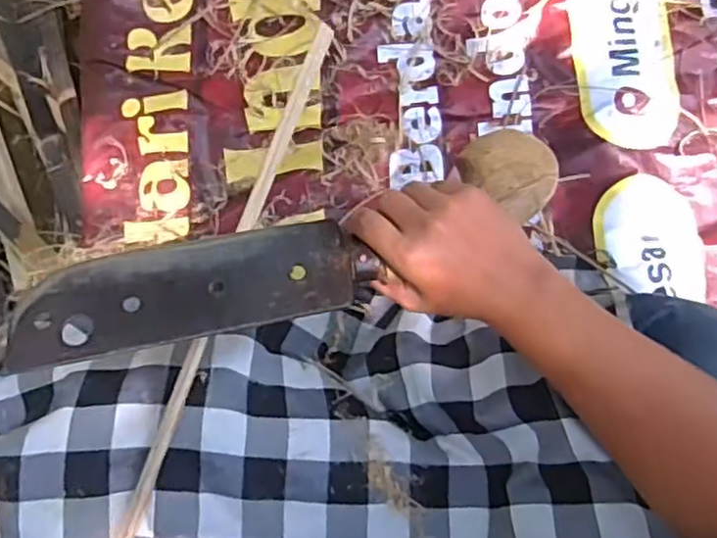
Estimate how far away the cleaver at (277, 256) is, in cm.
45.7
